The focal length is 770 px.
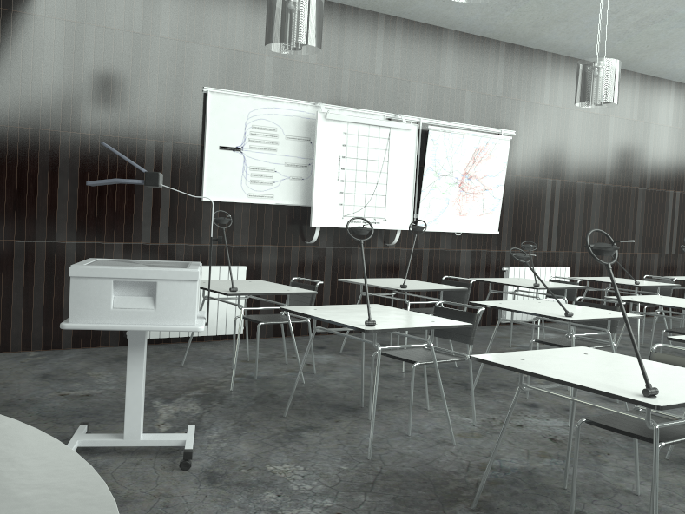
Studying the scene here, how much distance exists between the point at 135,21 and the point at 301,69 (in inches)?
63.1

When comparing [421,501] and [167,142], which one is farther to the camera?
[167,142]

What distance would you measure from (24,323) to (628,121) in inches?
302

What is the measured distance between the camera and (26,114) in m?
6.00

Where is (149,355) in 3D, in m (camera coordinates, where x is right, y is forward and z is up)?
(-1.55, 6.22, -0.79)

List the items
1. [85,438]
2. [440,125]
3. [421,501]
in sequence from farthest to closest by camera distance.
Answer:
[440,125], [85,438], [421,501]

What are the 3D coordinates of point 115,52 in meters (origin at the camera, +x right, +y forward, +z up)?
(-1.86, 6.35, 1.68)

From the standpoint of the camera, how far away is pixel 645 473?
3.80 m

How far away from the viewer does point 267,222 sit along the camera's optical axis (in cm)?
720

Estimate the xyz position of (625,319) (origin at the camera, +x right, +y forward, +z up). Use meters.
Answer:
(0.96, 2.59, -0.21)

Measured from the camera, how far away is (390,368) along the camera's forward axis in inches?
241

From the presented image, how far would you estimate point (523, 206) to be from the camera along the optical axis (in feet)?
29.5

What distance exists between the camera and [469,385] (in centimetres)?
565

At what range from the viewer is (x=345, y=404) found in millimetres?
4919

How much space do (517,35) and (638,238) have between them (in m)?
3.44

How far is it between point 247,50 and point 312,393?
340 centimetres

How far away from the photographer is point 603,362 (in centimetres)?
312

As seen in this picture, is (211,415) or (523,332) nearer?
(211,415)

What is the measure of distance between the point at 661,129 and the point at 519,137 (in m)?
2.72

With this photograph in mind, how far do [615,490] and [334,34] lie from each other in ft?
17.3

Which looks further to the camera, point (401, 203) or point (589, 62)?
point (401, 203)

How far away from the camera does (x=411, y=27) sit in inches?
314

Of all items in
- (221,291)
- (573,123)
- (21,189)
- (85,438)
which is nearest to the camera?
(85,438)
